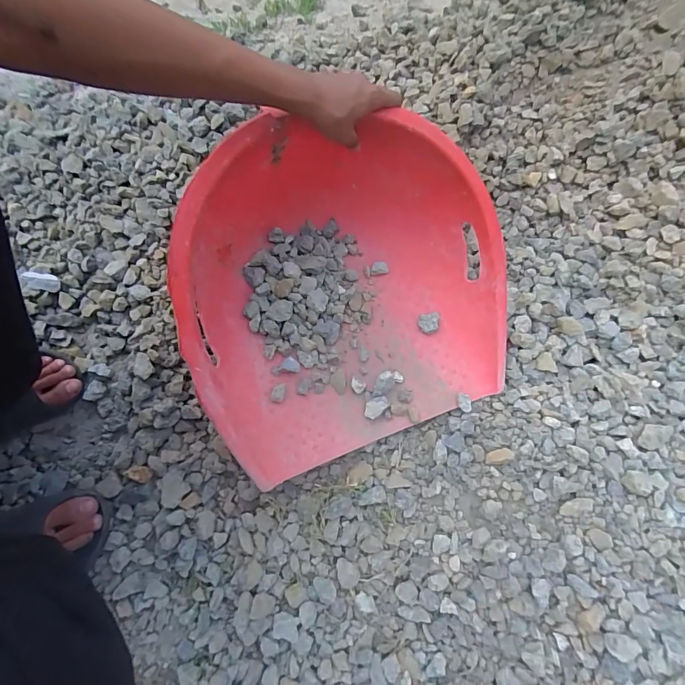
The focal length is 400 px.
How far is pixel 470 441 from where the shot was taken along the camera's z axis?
0.582m

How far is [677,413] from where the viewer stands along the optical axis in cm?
54.7

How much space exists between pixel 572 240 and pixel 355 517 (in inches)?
21.99

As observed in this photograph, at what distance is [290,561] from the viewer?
54.7cm

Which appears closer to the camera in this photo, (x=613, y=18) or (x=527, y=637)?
(x=527, y=637)

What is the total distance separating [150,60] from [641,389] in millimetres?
672

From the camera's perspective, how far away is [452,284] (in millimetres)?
592

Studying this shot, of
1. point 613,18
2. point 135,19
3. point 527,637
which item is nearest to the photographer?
point 135,19

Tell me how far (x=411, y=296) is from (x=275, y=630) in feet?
1.557

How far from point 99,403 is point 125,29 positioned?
0.474 m

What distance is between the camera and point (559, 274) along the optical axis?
25.04 inches

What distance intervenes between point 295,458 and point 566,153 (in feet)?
2.098

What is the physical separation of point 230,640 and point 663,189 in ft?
2.899

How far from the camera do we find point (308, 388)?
55.1 cm

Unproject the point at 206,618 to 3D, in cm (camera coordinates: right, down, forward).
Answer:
(-16.7, 33.9, 51.8)

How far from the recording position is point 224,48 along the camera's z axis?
12.62 inches

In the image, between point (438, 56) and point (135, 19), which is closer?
point (135, 19)

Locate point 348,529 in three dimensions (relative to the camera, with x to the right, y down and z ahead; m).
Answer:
(0.008, 0.248, 0.553)

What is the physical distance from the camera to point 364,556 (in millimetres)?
547

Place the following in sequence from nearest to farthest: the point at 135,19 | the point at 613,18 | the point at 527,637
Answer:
the point at 135,19, the point at 527,637, the point at 613,18

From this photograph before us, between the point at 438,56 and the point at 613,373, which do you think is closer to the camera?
the point at 613,373

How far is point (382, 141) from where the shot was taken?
0.489 meters

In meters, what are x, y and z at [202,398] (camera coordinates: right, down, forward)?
(-0.157, 0.062, 0.455)
